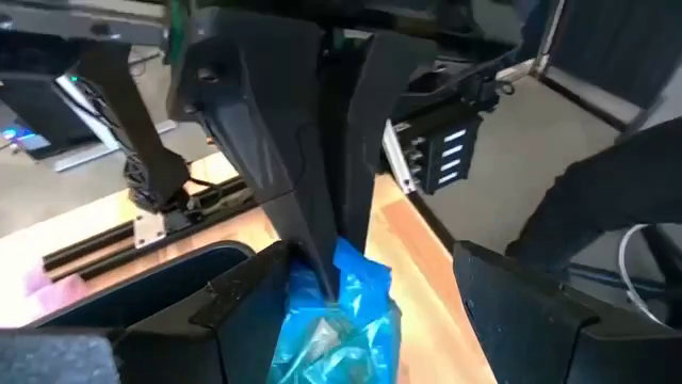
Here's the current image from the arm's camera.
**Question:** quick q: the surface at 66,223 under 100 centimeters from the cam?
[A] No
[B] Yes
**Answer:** [B] Yes

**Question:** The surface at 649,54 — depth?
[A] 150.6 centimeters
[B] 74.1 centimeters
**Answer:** [A] 150.6 centimeters

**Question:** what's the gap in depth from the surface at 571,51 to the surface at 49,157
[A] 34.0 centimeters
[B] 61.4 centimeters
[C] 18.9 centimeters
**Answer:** [A] 34.0 centimeters

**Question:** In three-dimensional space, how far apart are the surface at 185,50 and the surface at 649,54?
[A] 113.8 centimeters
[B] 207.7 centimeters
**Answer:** [B] 207.7 centimeters

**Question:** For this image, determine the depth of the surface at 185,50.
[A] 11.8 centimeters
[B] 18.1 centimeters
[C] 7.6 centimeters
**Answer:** [C] 7.6 centimeters

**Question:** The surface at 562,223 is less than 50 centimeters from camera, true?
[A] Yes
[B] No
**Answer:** [B] No

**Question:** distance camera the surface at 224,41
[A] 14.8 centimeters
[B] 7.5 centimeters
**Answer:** [B] 7.5 centimeters

